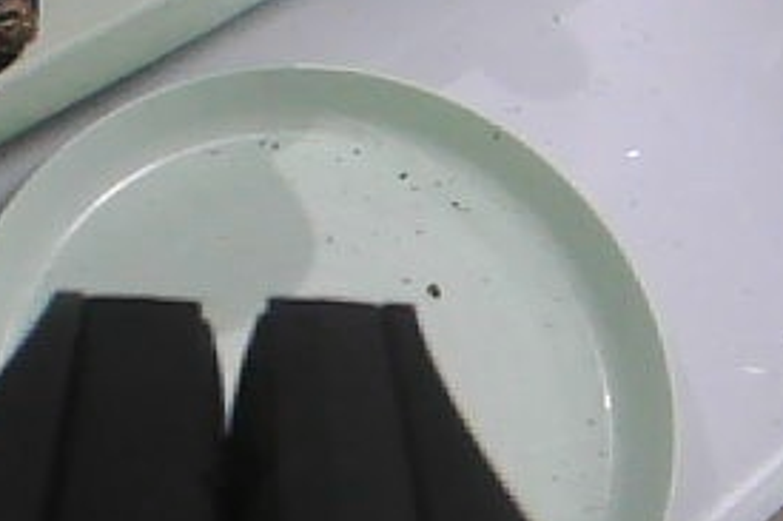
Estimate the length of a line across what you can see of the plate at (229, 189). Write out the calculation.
True size ≈ 18.0 cm
Edges: (16, 199), (670, 404)
Size in pixels = √((670 − 16)² + (404 − 199)²) = 685 px
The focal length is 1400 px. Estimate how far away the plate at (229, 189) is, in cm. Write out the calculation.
Distance from the camera = focal length × true size / size in pixels = 1400 × 18.0 / 685 = 36.8 cm
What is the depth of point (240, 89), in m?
0.40
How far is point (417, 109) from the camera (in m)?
0.41
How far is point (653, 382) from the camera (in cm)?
36.6
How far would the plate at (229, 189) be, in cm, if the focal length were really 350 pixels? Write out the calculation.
Distance from the camera = focal length × true size / size in pixels = 350 × 18.0 / 685 = 9.2 cm
